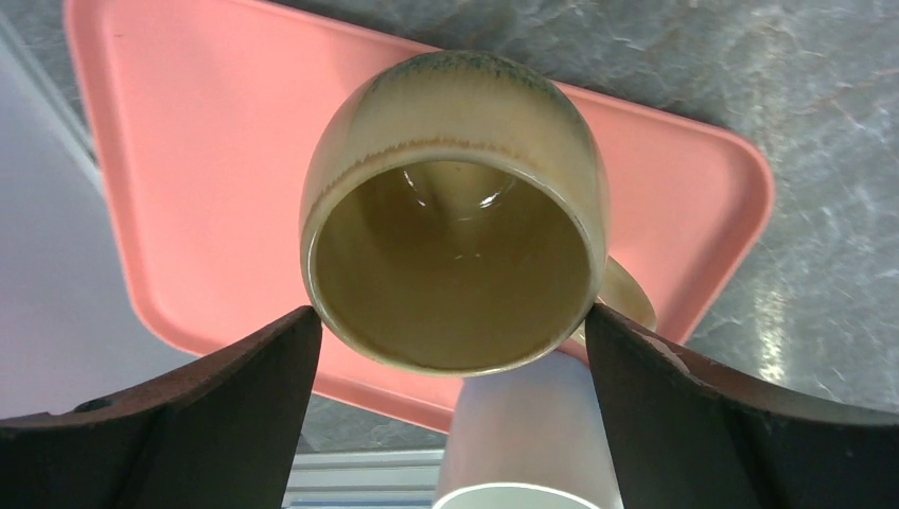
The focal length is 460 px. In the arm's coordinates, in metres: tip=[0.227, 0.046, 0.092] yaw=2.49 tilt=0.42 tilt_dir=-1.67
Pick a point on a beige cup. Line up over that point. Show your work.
Beige cup: pixel (460, 269)
Going straight down, the gripper lands at: (464, 279)
Error right in the picture ~ -0.002 m
Error up in the picture ~ 0.000 m
Picture right, in the arm's axes = (cos(yaw), sin(yaw)) = (cos(2.49), sin(2.49)) = (-0.795, 0.606)
Picture up, in the arm's axes = (-sin(yaw), cos(yaw)) = (-0.606, -0.795)
Move = error right * picture right + error up * picture up = -0.002 * (-0.795, 0.606) + 0.000 * (-0.606, -0.795) = (0.002, -0.001) m
Goal = tip + move = (0.227, 0.046) + (0.002, -0.001) = (0.229, 0.045) m
Length of the move = sqrt(0.002**2 + (-0.001)**2) = 0.002 m
Lined up before the move (within 0.02 m)? 0.002 < 0.02, so yes
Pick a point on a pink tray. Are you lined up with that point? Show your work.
Pink tray: pixel (219, 79)
Going straight down, the gripper lands at: (464, 279)
Error right in the picture ~ -0.125 m
Error up in the picture ~ 0.057 m
Picture right, in the arm's axes = (cos(yaw), sin(yaw)) = (cos(2.49), sin(2.49)) = (-0.795, 0.606)
Picture up, in the arm's axes = (-sin(yaw), cos(yaw)) = (-0.606, -0.795)
Move = error right * picture right + error up * picture up = -0.125 * (-0.795, 0.606) + 0.057 * (-0.606, -0.795) = (0.065, -0.121) m
Goal = tip + move = (0.227, 0.046) + (0.065, -0.121) = (0.292, -0.075) m
Length of the move = sqrt(0.065**2 + (-0.121)**2) = 0.137 m
Lined up (within 0.02 m)? 0.137 >= 0.02, so no
